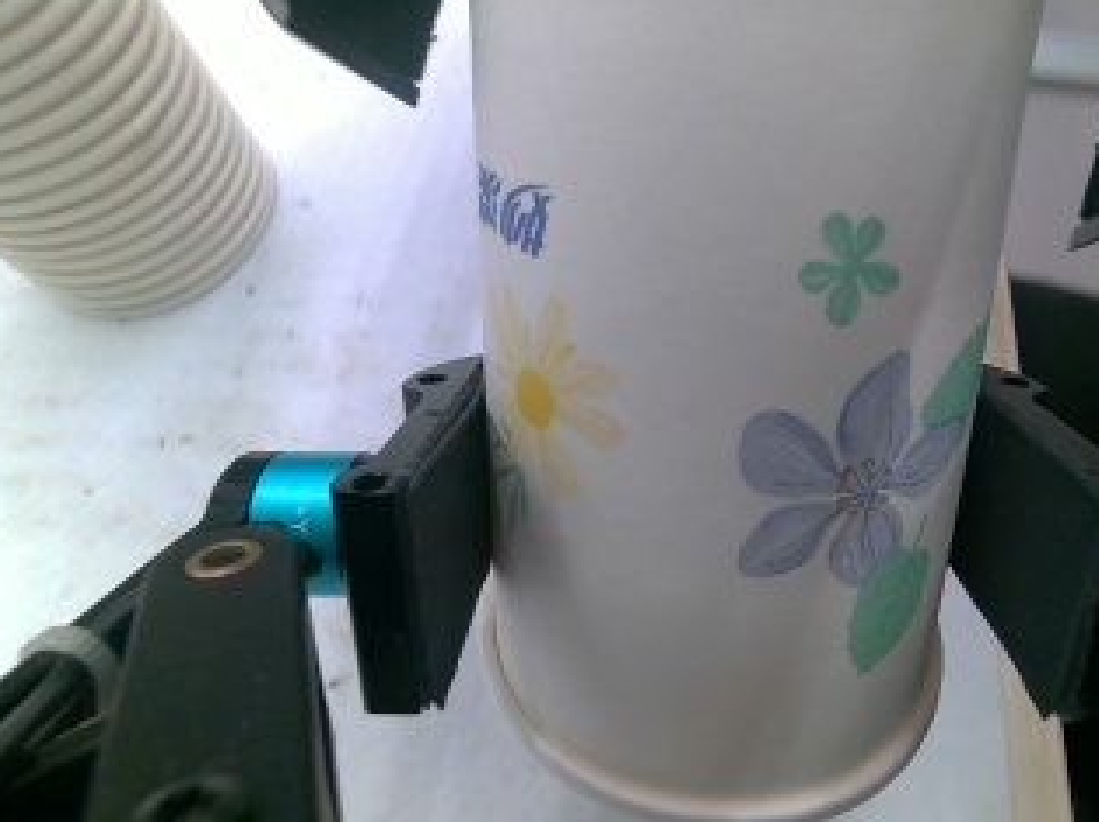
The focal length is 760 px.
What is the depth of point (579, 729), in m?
0.079
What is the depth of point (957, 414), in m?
0.073
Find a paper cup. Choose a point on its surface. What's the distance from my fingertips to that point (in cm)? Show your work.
Where the fingertips would meet: pixel (712, 452), depth ≈ 11.4 cm
Paper cup: pixel (747, 134), depth ≈ 5.7 cm
Ahead = object depth − fingertip depth = 5.7 − 11.4 = -5.7 cm
Right of the fingertips ≈ -0.2 cm
Down from the fingertips ≈ -2.8 cm
Straight-line distance = √(ahead² + right² + down²) = √((-5.7)² + (-0.2)² + (-2.8)²) = 6.4 cm
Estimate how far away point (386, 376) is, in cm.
20.1
